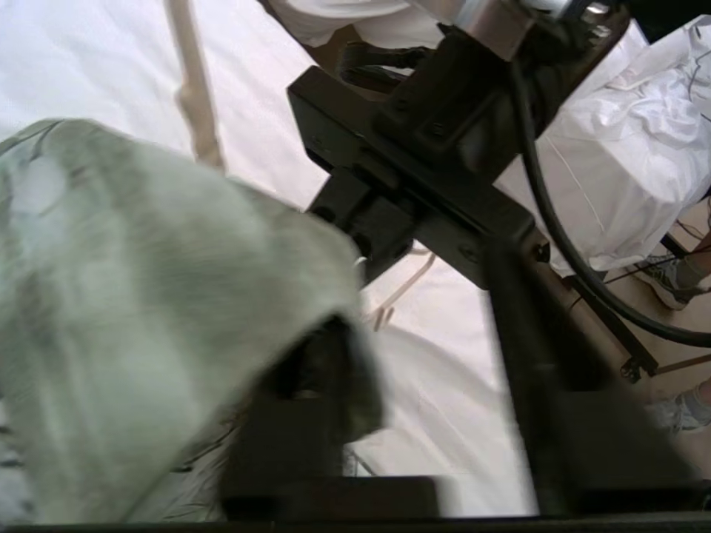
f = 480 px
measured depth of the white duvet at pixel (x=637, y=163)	886mm
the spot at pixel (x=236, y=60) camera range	517mm
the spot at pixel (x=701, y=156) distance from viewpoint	948mm
